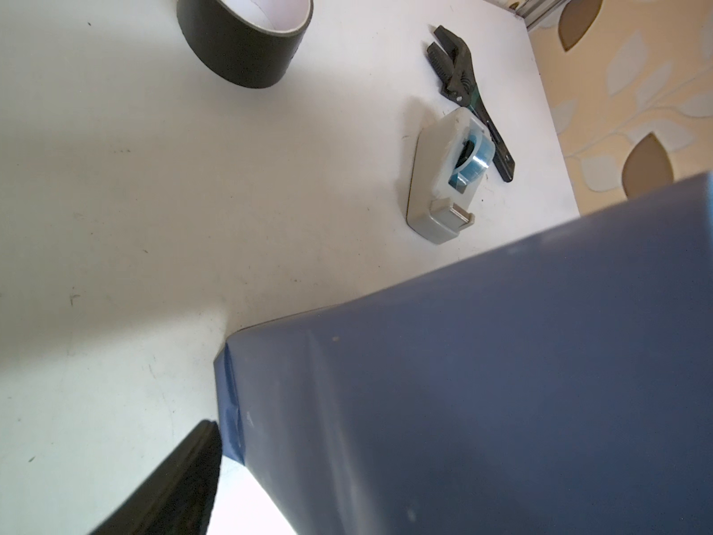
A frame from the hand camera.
Operator: The surface at (267, 197) or the surface at (554, 71): which one is nearer the camera?
Robot: The surface at (267, 197).
Operator: distance camera the surface at (78, 104)
Robot: Roughly 16.0 cm.
Operator: What's farther from the viewpoint: the surface at (442, 106) or the surface at (397, 129)?
Robot: The surface at (442, 106).
Operator: From this vantage point, how far off is the surface at (51, 233)?
Robot: Roughly 14.5 cm.
Operator: How far is the surface at (397, 129) from the surface at (51, 233)?
Robot: Roughly 29.2 cm.
Operator: please estimate depth for the surface at (569, 140)
Robot: Roughly 59.0 cm.
Operator: If you stretched a string from the surface at (569, 140) straight to the surface at (267, 197), how long would it be?
Robot: Roughly 61.2 cm.
